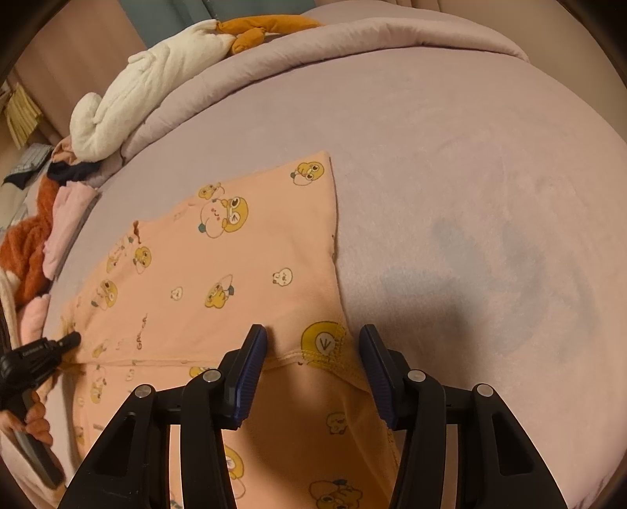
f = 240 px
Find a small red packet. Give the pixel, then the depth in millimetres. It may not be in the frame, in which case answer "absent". absent
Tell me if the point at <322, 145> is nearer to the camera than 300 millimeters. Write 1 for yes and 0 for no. 1
